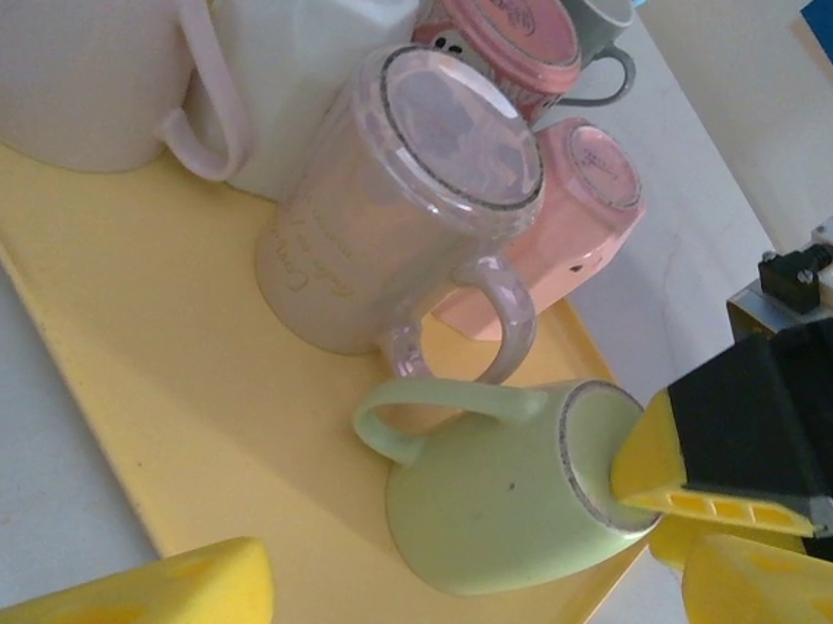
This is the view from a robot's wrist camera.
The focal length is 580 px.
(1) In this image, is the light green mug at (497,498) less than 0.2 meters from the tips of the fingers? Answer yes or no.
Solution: Yes.
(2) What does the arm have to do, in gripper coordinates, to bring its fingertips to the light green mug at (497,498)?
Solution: Right by 0.009 meters, down by 0.074 meters, forward by 0.104 meters.
